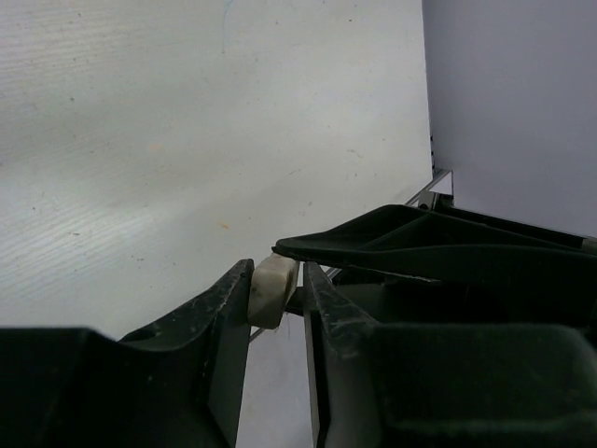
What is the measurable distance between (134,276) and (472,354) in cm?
32.9

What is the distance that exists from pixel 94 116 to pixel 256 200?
17.7cm

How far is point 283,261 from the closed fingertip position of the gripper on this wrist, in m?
0.004

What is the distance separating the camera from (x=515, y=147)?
0.633m

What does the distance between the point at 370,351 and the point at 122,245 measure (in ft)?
1.014

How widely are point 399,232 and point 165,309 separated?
10.10 inches

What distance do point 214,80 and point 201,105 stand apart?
2.8 centimetres

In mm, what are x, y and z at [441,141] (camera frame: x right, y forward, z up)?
(295, 716, 169)

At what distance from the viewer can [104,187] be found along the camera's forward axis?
290 millimetres

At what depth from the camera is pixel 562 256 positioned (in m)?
0.129

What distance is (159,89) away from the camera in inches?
12.04

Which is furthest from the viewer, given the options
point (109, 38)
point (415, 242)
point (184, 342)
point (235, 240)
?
point (235, 240)

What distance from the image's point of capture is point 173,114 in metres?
0.319

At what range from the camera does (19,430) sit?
0.095ft

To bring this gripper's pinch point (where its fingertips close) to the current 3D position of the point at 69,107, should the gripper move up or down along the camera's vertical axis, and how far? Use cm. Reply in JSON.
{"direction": "up", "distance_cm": 10.3}

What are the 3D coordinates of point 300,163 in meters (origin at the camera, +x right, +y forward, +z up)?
(0.011, 0.442, 0.077)

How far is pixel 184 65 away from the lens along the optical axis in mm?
317

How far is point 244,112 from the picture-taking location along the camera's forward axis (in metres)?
0.371

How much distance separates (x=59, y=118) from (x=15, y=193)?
0.061m

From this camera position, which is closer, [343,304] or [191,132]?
[343,304]

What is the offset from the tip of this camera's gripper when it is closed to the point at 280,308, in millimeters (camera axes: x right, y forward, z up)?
(1, -15, -13)

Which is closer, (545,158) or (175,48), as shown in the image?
(175,48)

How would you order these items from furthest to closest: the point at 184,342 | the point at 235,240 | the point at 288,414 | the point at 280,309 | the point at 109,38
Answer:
1. the point at 288,414
2. the point at 235,240
3. the point at 109,38
4. the point at 280,309
5. the point at 184,342

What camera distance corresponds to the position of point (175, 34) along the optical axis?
0.307 m

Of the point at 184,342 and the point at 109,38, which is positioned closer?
the point at 184,342

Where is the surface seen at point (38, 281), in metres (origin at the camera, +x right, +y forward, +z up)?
(-0.188, 0.269, -0.040)

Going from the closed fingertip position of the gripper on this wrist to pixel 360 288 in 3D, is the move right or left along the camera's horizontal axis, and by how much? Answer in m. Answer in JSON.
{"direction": "right", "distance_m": 0.041}
